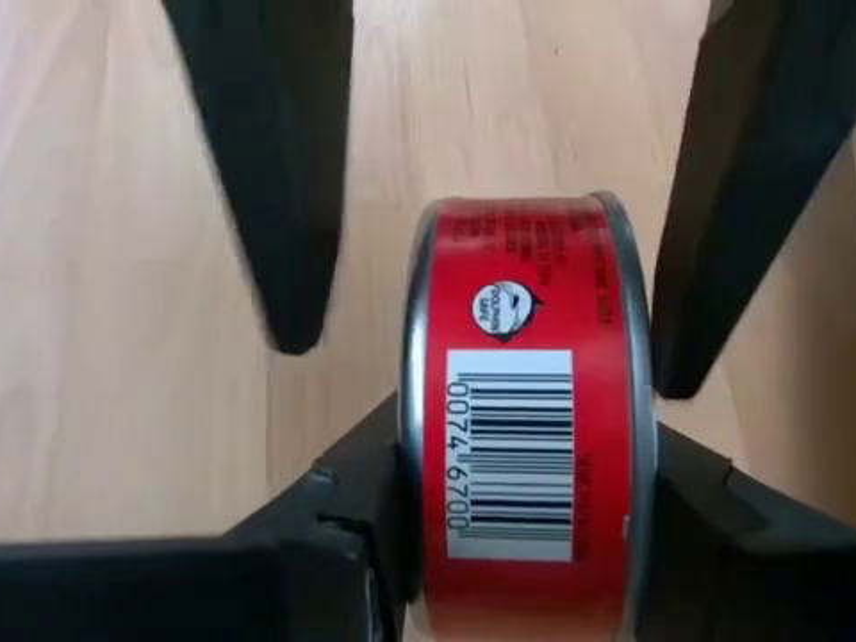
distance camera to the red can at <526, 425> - 7.4 cm
